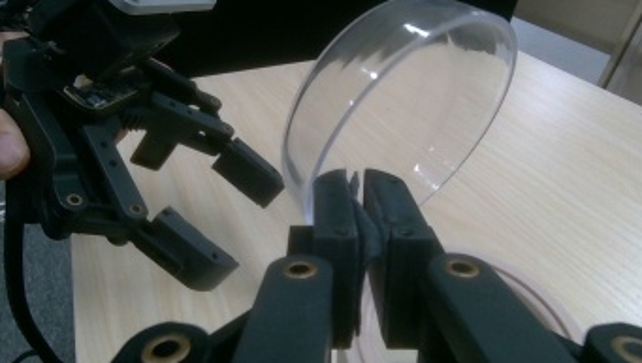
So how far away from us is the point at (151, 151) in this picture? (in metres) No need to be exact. 0.22 m
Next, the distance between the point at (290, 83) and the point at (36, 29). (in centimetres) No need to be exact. 32 cm
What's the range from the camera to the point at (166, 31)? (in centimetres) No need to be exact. 19 cm
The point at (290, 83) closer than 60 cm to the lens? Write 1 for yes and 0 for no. 1
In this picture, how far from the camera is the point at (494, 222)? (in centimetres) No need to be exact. 31 cm
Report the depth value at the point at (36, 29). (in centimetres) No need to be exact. 16 cm
